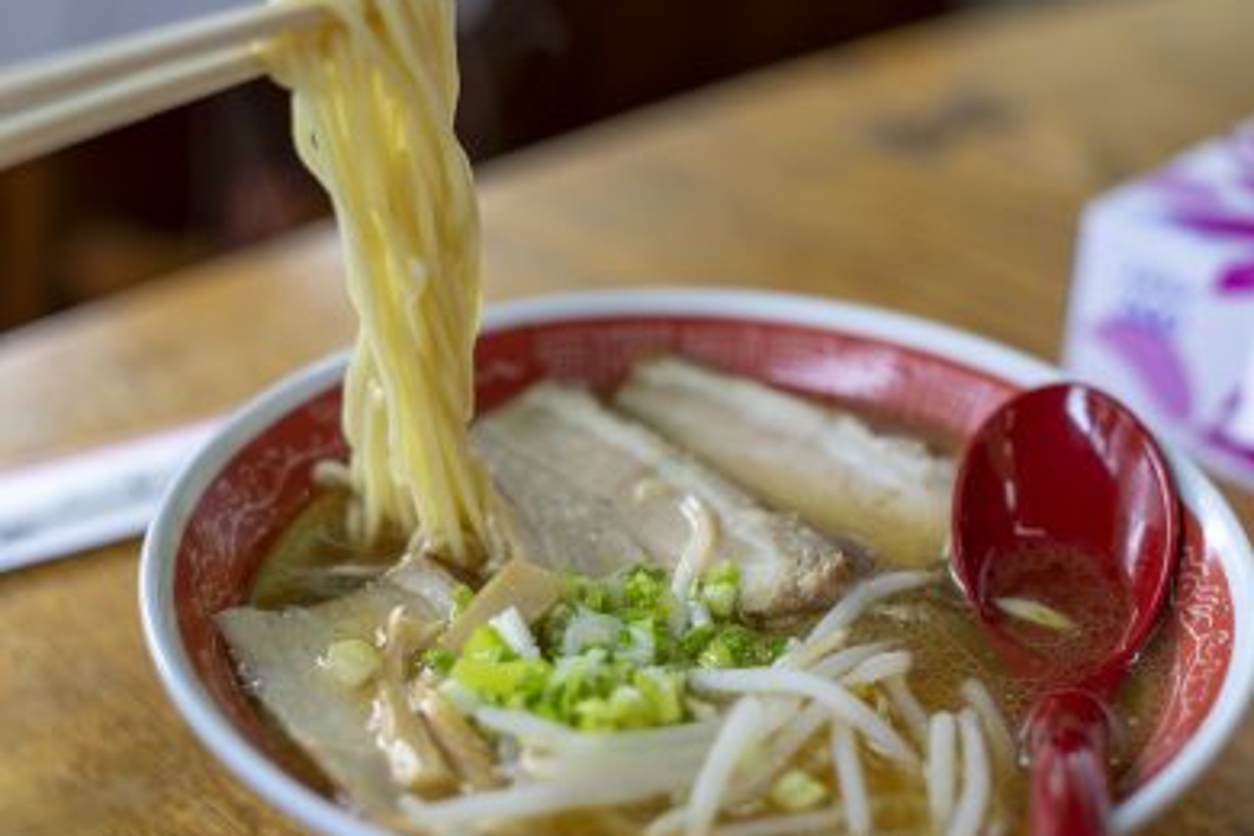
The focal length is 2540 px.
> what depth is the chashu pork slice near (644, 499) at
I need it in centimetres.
50.1 cm.
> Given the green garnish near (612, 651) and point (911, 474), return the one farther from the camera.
Point (911, 474).
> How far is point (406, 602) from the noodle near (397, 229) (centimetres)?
7.0 cm.
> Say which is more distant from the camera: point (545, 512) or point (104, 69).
Point (545, 512).
